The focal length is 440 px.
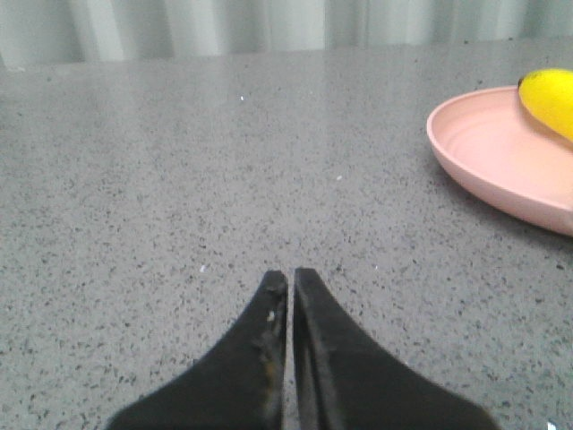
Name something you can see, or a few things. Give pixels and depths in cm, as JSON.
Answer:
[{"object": "pink plate", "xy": [489, 157], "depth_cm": 31.1}]

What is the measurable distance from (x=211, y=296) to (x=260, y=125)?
0.710ft

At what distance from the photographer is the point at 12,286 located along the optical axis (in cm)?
22.1

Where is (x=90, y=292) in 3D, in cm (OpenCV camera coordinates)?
(-9.4, 4.6, 21.4)

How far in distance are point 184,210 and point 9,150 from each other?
0.197 metres

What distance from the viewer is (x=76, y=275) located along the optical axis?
22.5cm

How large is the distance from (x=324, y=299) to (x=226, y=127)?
316 mm

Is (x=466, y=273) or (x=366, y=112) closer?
(x=466, y=273)

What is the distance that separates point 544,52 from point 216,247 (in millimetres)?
541

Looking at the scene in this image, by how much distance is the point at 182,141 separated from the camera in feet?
1.212

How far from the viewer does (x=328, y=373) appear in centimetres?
6.6

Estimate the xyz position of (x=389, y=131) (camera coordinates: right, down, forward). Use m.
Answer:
(0.085, -0.055, 0.369)

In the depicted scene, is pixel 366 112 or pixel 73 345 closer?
pixel 73 345

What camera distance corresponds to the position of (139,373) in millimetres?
173

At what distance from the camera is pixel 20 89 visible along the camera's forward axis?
0.526 metres

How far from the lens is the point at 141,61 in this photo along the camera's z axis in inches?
24.66

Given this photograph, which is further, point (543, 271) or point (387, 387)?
point (543, 271)

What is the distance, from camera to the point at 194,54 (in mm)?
668
